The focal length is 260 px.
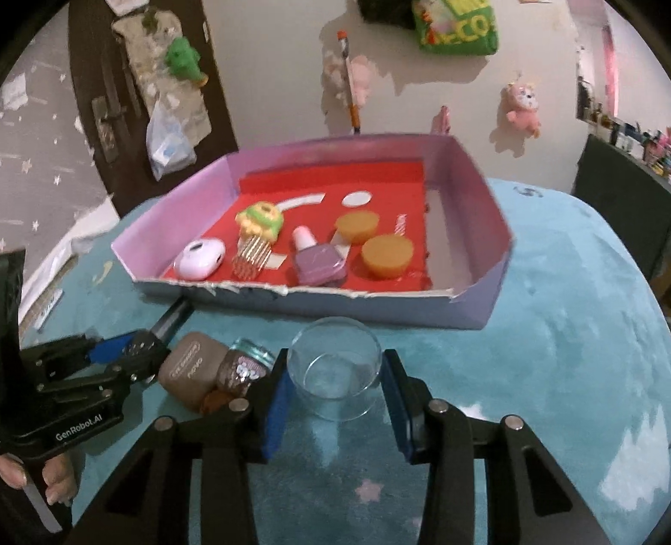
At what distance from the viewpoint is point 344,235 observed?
0.219 metres

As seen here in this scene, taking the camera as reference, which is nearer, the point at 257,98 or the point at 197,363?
the point at 197,363

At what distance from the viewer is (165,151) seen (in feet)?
2.432

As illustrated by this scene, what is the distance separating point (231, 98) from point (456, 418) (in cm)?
152.9

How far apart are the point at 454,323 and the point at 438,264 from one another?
6.5 centimetres

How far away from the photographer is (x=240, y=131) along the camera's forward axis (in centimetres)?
122.4

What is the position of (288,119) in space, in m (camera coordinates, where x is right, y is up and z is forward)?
(-0.230, 0.765, 1.132)

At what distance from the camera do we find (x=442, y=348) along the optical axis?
0.141 metres

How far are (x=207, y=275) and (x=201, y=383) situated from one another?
0.366 ft

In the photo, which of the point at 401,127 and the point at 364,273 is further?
the point at 401,127

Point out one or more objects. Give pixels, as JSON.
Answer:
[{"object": "clear glass cup", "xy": [332, 393]}]

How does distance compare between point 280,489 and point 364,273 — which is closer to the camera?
point 280,489

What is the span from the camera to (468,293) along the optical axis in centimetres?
11.9

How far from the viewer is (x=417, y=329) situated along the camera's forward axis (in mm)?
154

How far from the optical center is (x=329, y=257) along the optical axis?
189mm

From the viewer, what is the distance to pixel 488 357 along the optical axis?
12.9 centimetres

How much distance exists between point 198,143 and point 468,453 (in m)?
1.332

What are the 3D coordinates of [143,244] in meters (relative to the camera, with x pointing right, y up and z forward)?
(-0.205, 0.034, 0.225)
